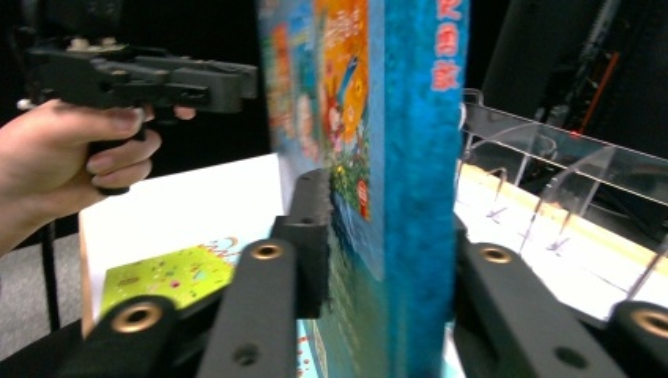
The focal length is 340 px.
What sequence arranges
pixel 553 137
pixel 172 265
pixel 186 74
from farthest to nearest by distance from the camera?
pixel 553 137, pixel 172 265, pixel 186 74

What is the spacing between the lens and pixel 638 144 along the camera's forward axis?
146.3 cm

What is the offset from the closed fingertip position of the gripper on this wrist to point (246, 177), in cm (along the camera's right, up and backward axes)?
(-13.7, 2.4, -39.5)

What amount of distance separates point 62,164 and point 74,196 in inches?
1.21

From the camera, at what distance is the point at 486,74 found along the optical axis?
1.334m

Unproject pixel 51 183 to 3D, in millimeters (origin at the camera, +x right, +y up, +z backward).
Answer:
(-199, 4, -240)

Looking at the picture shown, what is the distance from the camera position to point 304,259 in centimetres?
8.0

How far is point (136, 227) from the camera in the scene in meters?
0.395

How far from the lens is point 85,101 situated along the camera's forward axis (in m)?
0.206

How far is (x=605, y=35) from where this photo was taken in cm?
155.0

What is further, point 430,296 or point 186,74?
point 186,74

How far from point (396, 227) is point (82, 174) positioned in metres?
0.277

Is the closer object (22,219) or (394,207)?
(394,207)

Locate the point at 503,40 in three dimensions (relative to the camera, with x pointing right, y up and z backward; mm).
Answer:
(633, 553, -1265)

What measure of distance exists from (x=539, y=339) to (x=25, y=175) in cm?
29.7

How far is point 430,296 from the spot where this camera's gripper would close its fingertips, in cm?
5.0

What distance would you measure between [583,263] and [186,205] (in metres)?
0.467

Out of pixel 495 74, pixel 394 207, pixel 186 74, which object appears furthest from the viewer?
pixel 495 74

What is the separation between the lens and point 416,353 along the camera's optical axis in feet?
0.224

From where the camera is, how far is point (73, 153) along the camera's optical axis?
23.4 centimetres

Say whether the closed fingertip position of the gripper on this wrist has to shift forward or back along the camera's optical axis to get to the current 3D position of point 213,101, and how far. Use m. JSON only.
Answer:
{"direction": "forward", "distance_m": 0.112}

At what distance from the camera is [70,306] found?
1089 millimetres

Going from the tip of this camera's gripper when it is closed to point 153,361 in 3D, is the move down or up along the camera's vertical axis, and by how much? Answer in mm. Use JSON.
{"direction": "down", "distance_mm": 19}

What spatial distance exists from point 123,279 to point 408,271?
1.073 feet

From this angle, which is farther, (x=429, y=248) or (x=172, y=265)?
(x=172, y=265)

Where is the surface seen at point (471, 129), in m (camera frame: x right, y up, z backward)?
(0.178, 0.076, -0.439)

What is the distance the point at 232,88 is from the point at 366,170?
182mm
